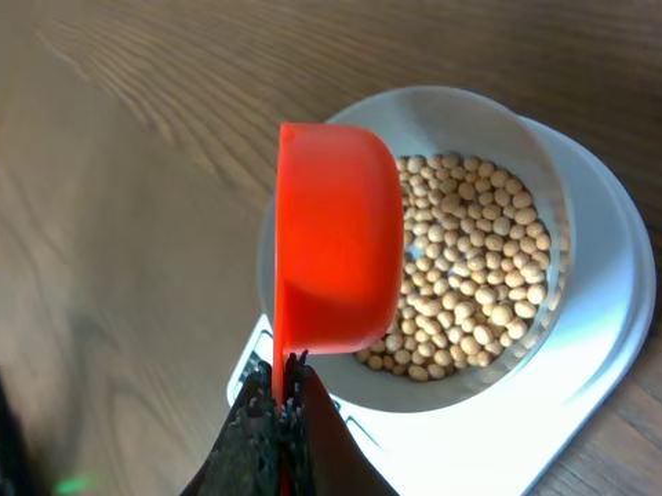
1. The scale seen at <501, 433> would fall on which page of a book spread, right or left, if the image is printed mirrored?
left
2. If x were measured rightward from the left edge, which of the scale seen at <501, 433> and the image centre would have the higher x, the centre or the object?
the object
